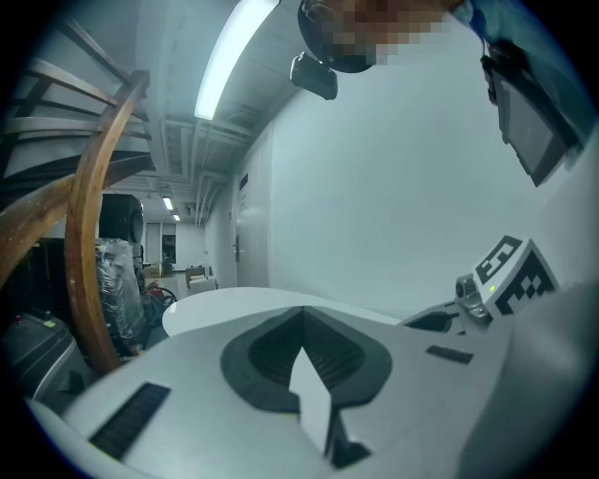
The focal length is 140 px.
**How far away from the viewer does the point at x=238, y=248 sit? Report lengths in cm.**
118.6 centimeters.

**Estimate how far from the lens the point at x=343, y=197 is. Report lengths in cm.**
49.6 centimeters.

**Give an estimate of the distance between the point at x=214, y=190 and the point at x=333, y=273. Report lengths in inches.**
67.1 inches.

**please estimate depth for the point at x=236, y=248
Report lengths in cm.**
122.3 centimeters.

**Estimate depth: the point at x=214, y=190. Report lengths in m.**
1.540 meters.

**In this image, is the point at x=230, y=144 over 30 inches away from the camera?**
Yes.

